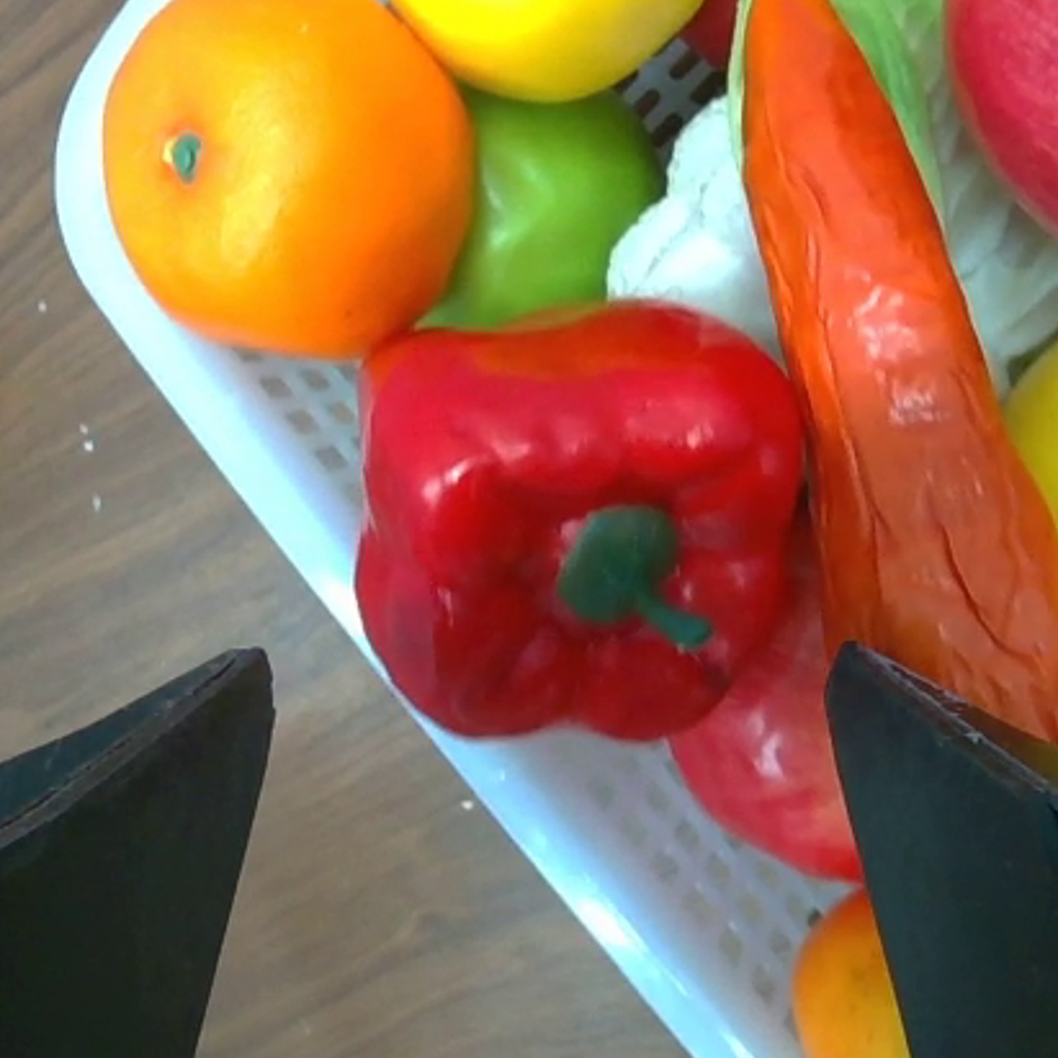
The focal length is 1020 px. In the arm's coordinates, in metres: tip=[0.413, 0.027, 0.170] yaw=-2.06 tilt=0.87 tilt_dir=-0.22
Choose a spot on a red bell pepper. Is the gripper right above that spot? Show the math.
Red bell pepper: at (583, 474)
Where the gripper would land: (575, 655)
Error right in the picture ≈ 0.006 m
Error up in the picture ≈ 0.028 m
Picture right, in the arm's axes = (cos(yaw), sin(yaw)) = (cos(-2.06), sin(-2.06)) = (-0.470, -0.883)
Picture up, in the arm's axes = (-sin(yaw), cos(yaw)) = (0.883, -0.470)
Move = error right * picture right + error up * picture up = 0.006 * (-0.470, -0.883) + 0.028 * (0.883, -0.470) = (0.022, -0.018) m
Goal = tip + move = (0.413, 0.027) + (0.022, -0.018) = (0.435, 0.009) m
Length of the move = sqrt(0.022^2 + (-0.018)^2) = 0.028 m
Lined up (within 0.02 m)? 0.028 >= 0.02, so no
